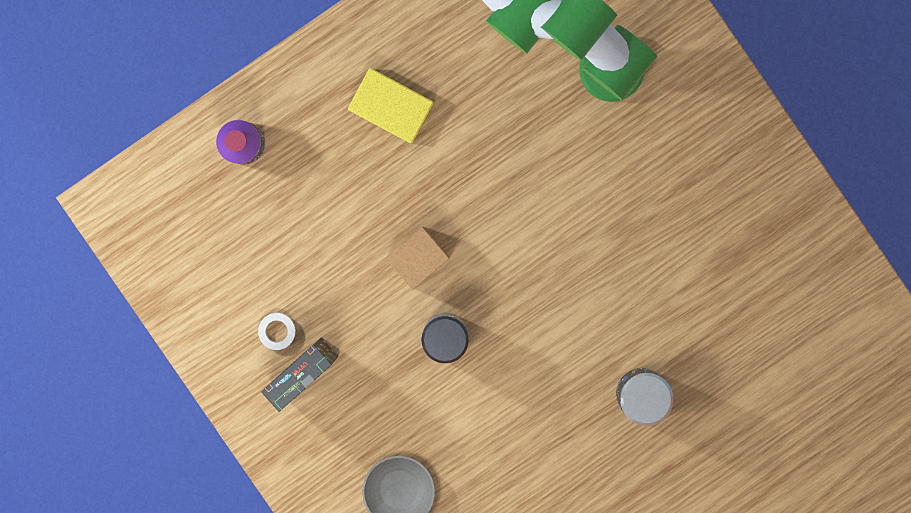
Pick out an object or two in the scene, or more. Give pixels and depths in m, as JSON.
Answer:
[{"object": "box", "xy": [418, 258], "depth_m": 3.519}]

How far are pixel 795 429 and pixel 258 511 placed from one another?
45.80 inches

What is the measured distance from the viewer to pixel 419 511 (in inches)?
141.04

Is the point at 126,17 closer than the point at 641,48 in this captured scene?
No

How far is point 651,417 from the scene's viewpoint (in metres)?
3.487

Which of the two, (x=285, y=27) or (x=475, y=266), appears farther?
(x=285, y=27)

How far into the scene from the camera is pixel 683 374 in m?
3.596

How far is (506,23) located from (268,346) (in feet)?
2.045

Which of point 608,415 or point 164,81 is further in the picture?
point 164,81

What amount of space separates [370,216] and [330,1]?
0.866m

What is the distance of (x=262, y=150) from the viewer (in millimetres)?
3562

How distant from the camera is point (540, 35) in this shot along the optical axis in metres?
3.297

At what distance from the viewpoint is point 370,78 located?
11.657ft

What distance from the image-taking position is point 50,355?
4.377 meters

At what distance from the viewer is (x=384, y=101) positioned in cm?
355.4

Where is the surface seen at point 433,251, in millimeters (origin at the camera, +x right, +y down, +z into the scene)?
(-31, -8, 3519)

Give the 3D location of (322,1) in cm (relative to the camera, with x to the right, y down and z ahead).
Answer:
(-23.2, -44.5, 436.1)

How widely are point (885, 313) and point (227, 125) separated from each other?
0.980 meters
